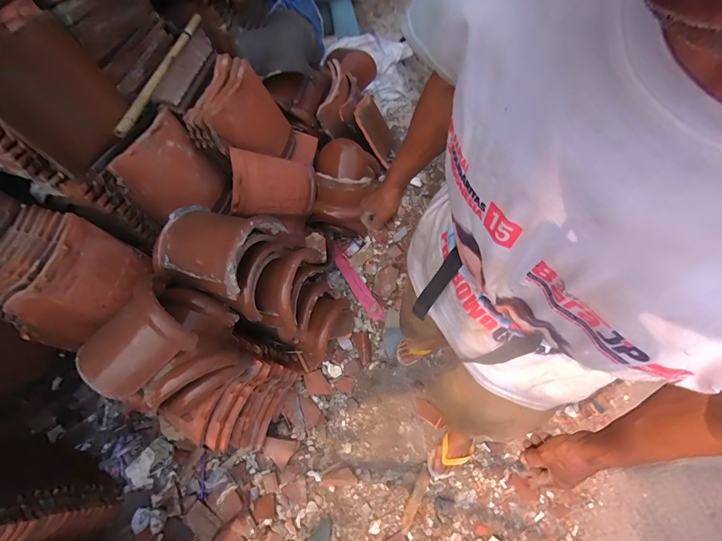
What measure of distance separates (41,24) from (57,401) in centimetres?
116.1

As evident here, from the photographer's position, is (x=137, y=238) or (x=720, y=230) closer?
(x=720, y=230)

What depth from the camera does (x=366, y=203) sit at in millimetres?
682

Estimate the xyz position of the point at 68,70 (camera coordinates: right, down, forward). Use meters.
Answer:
(-0.710, -0.485, 0.829)

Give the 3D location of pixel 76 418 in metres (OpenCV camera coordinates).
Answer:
(-0.980, 0.509, 1.176)

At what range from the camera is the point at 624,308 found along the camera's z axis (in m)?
0.201

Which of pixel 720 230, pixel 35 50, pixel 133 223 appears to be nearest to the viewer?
pixel 720 230

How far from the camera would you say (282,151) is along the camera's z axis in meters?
1.174

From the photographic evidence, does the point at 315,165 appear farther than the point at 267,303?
Yes

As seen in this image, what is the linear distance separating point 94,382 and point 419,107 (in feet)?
2.898

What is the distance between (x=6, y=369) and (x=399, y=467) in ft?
4.406

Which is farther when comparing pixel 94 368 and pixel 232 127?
pixel 232 127

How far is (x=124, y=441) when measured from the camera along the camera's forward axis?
42.79 inches

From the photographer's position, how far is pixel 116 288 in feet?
2.803

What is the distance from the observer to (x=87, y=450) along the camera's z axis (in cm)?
108.7

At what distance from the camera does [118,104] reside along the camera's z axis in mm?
993

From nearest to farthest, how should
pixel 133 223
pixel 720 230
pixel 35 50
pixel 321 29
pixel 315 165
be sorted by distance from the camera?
pixel 720 230 < pixel 35 50 < pixel 133 223 < pixel 315 165 < pixel 321 29

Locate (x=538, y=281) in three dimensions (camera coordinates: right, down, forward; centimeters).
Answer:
(13.2, 0.8, 25.4)

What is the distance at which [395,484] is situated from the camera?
3.493ft

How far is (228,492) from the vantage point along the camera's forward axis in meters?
1.029

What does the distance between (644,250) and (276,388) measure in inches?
41.88

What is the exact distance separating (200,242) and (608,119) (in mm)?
848

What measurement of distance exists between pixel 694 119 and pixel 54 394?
169.7cm
